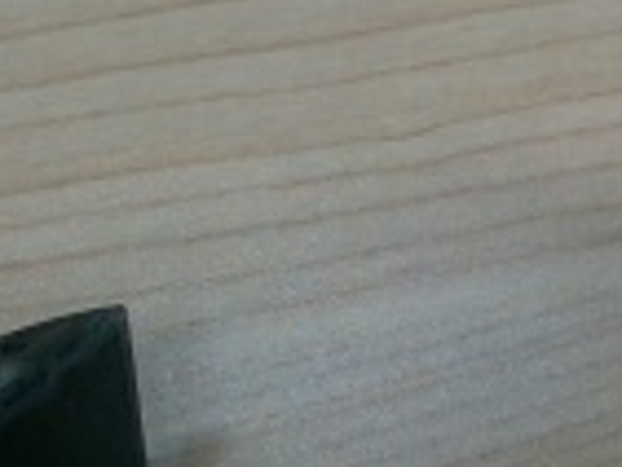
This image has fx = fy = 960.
How far back from the lens is the surface at x=456, y=90? Round it. Tell me briefly.
Answer: Depth: 12cm.
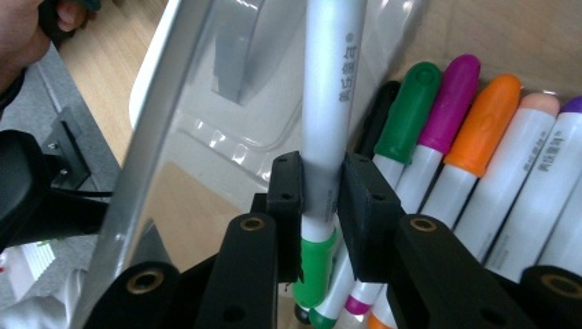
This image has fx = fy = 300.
How far back from the lens is the surface at x=36, y=237? Round it. Tell me briefly.
Answer: Depth: 37cm.
